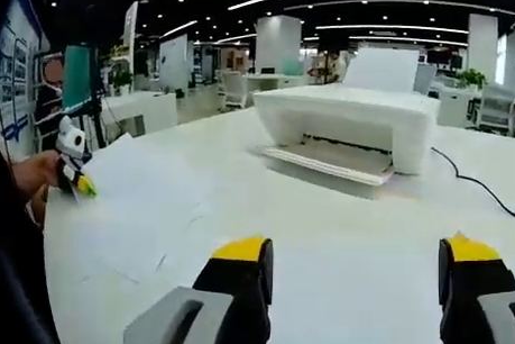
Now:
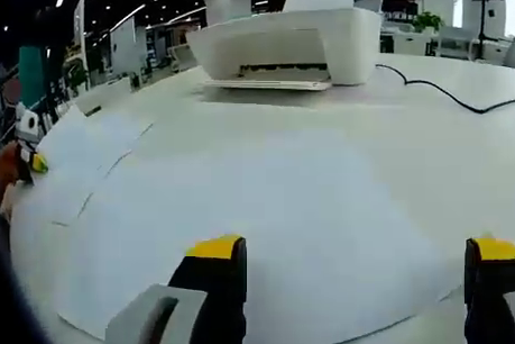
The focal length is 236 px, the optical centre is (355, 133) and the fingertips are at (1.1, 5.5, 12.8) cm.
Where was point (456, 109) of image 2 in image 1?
[499, 214]
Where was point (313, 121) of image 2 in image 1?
[376, 220]
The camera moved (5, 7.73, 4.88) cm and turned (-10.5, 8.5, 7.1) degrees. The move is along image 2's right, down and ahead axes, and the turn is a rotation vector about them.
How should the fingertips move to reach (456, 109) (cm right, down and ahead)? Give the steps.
Same point in image 1: (499, 214)
Lens distortion: too large to triangulate
Estimated depth ~ 33.0 cm
Right of the camera ~ 15.0 cm
Down from the camera ~ -3.6 cm
Offset = (right, down, depth) - fingertips = (15.0, -3.6, 33.0) - (1.1, 5.5, 12.8) = (13.9, -9.1, 20.2) cm
Between the fingers? no
